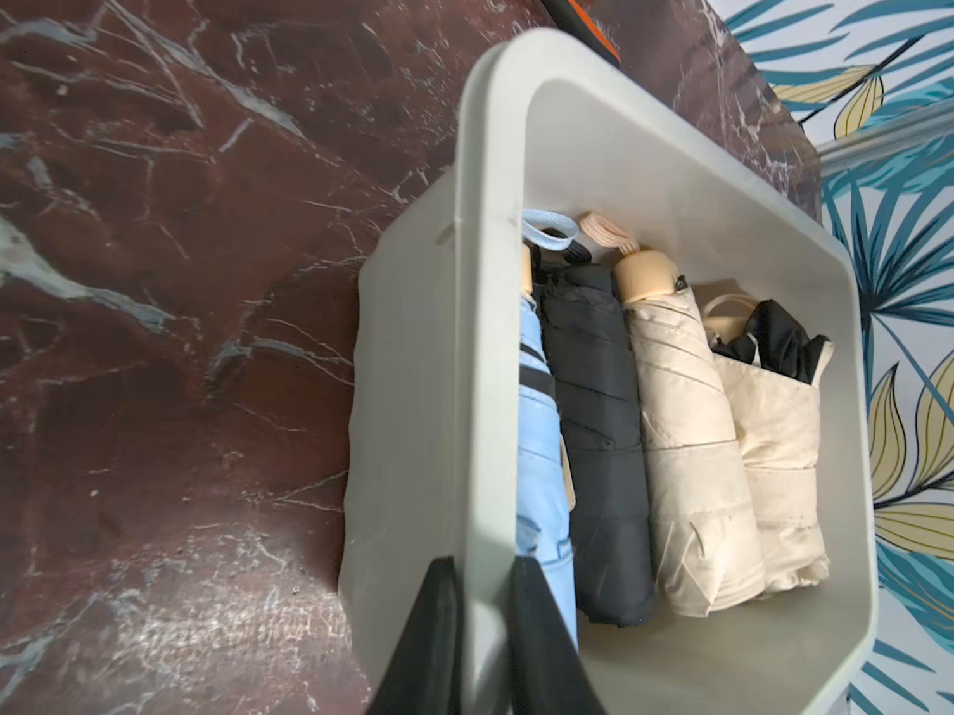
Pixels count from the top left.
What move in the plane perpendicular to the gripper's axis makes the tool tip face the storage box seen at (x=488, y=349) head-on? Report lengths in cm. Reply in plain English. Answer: To center the storage box seen at (x=488, y=349) on the tool axis, the gripper moves 0.1 cm right and 4.4 cm up.
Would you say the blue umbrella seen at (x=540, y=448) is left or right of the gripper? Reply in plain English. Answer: In the photo, the blue umbrella seen at (x=540, y=448) is found to the right of the gripper.
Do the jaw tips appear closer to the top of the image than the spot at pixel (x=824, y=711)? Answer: Yes.
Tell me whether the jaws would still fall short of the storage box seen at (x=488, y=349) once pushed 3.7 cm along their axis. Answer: No
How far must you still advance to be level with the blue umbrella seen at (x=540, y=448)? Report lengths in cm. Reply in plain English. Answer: The remaining forward travel before the fingers are even with the blue umbrella seen at (x=540, y=448) is 3.3 cm.
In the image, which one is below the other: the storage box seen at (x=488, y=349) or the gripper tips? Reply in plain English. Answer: The gripper tips appear below the storage box seen at (x=488, y=349) in the image.
